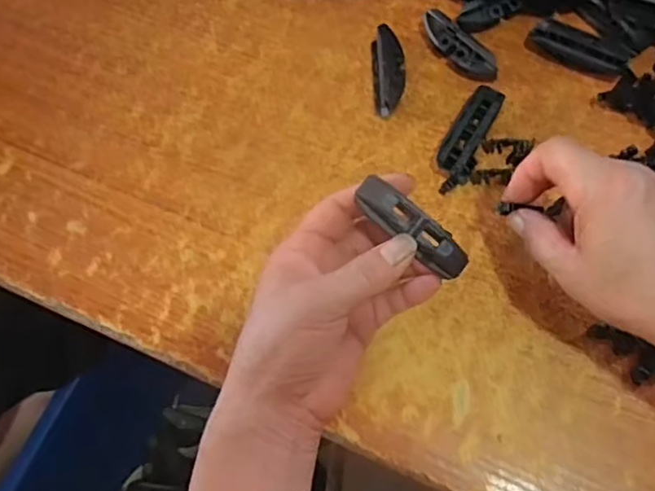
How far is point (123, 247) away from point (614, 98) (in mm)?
361

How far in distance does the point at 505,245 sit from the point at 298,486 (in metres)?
0.198

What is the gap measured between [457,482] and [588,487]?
7.7 cm

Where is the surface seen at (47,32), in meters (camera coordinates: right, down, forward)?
(-0.216, -0.168, 0.498)

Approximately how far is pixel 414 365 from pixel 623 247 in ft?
0.492

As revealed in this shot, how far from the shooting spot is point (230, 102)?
0.457 metres

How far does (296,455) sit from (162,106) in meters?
0.277

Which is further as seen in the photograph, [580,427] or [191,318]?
[191,318]

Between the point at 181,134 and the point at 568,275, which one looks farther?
the point at 181,134

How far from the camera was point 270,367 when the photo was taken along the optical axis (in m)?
0.304

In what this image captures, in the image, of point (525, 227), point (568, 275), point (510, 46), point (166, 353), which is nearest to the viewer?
point (568, 275)

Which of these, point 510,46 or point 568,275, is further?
point 510,46

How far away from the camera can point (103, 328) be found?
407mm

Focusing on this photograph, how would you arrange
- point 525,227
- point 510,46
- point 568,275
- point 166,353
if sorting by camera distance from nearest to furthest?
1. point 568,275
2. point 525,227
3. point 166,353
4. point 510,46

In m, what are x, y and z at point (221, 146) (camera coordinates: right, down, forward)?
(-0.074, -0.072, 0.446)

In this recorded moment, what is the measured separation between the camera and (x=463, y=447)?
35.5 centimetres

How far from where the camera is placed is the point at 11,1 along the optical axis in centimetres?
51.3

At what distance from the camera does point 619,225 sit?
11.05 inches

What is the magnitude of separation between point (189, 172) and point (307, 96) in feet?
0.334

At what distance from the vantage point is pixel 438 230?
324 mm

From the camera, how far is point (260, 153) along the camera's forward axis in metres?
0.440

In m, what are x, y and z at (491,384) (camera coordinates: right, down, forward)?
(0.103, 0.086, 0.365)

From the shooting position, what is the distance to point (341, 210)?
13.76 inches
